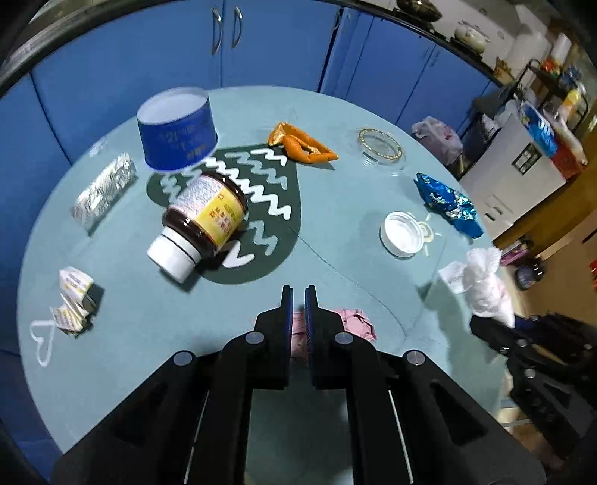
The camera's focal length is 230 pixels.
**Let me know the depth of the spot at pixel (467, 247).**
Approximately 20.1 cm

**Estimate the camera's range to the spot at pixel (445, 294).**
Approximately 16.9 cm

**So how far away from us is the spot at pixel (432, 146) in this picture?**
Approximately 105.7 cm

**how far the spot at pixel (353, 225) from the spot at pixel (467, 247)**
Approximately 14.0 cm

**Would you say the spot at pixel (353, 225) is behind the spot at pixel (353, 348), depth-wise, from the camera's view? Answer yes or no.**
Yes

